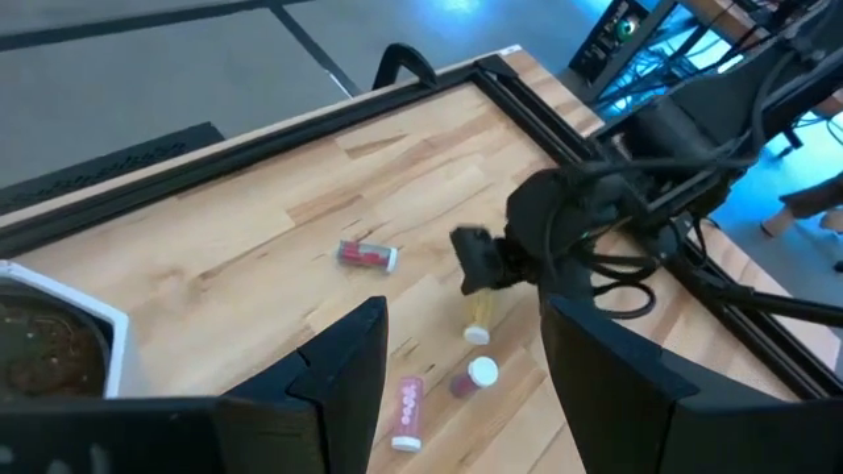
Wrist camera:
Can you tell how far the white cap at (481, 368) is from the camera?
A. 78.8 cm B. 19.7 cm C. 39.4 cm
C.
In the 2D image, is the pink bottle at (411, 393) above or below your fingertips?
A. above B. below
B.
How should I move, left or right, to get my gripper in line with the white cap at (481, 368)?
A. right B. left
A.
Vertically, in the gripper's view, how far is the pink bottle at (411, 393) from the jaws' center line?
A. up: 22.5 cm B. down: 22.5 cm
B.
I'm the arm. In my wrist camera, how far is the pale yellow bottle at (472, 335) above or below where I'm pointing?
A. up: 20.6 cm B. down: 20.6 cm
B.
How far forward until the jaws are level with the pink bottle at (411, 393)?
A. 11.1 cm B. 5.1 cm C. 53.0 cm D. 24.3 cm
D.
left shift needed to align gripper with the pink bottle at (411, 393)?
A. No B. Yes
B.
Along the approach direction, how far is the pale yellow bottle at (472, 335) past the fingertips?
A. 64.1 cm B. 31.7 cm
B.
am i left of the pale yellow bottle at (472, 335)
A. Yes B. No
A.
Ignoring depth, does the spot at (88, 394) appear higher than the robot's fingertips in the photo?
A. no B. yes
A.
